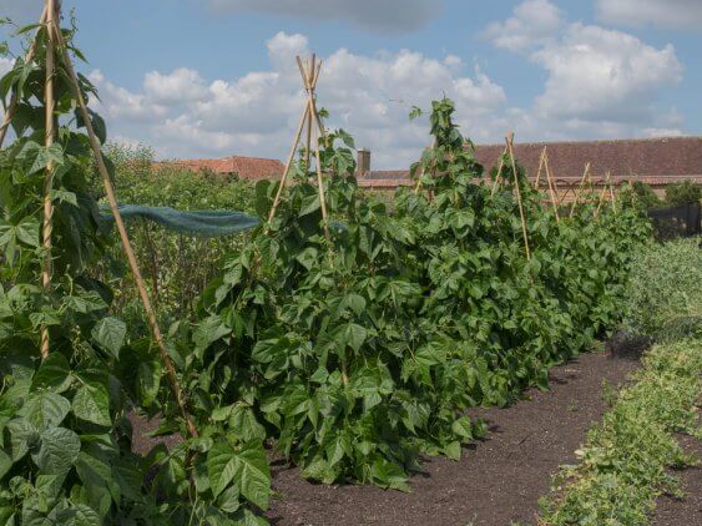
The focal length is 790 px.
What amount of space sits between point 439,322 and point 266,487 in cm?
302

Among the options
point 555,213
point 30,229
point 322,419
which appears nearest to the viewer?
point 30,229

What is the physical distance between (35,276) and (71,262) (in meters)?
0.12

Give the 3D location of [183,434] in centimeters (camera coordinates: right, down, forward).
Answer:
(-69, 71, 324)

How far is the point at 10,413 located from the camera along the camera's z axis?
2169 millimetres

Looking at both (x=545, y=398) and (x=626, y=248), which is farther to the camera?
(x=626, y=248)

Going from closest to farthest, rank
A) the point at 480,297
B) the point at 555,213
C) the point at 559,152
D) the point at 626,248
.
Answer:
1. the point at 480,297
2. the point at 555,213
3. the point at 626,248
4. the point at 559,152

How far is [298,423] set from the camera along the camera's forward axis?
3.98m

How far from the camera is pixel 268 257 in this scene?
3.97 m

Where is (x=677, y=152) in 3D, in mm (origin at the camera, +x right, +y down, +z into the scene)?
(12465, -4216, 30721)

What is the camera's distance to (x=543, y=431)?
5.26 metres

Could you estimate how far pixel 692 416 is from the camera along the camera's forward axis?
5484 mm

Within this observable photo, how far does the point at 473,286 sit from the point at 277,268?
1.95 m

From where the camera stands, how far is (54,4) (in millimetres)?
2496

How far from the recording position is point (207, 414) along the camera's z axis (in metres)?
4.09

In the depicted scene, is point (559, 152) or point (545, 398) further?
point (559, 152)

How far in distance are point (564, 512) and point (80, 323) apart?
7.81 ft

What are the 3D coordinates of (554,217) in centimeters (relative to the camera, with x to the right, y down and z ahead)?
(212, -48, 835)

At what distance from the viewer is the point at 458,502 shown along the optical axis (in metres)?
3.91

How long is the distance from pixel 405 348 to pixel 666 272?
15.1 ft

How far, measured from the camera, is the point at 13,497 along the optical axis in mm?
2157

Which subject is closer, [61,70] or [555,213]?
[61,70]

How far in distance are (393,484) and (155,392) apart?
1.80 meters
